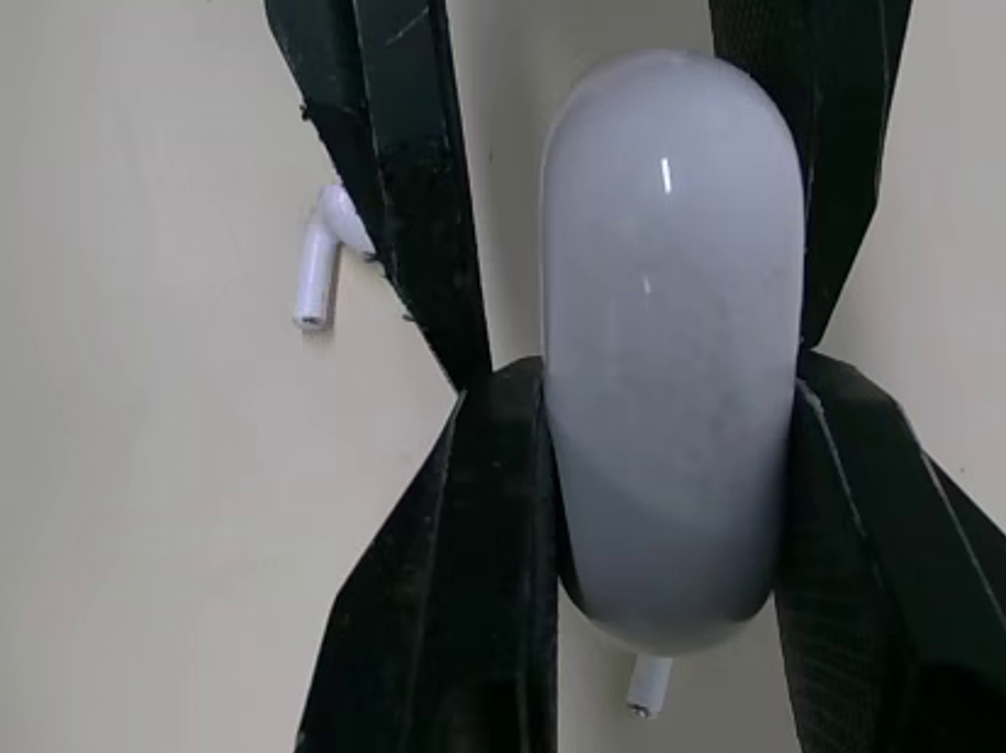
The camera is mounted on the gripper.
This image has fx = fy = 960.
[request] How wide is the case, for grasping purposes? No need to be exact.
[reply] 2 centimeters
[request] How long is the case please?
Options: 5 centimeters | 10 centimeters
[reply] 5 centimeters
